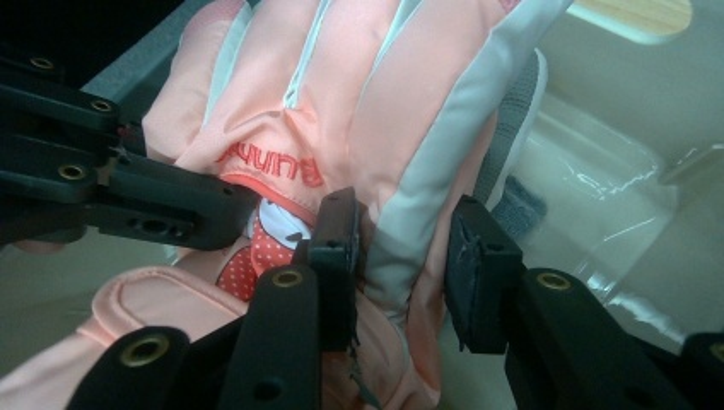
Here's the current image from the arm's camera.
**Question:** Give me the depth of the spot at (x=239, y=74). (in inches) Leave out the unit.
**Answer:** 3.7

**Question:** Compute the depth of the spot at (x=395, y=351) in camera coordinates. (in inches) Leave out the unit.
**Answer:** 3.3

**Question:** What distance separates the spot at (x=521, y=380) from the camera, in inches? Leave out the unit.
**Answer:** 2.7

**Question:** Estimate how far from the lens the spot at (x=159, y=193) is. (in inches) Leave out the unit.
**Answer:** 3.9

